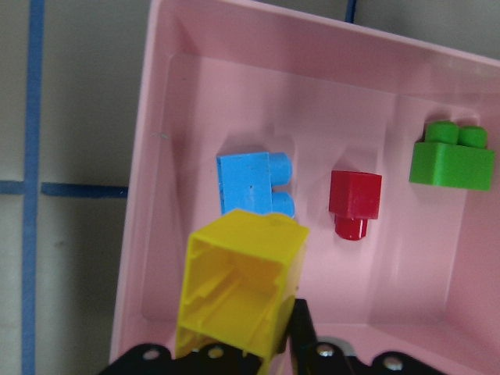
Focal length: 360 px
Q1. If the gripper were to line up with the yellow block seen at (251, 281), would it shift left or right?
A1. Left, I think.

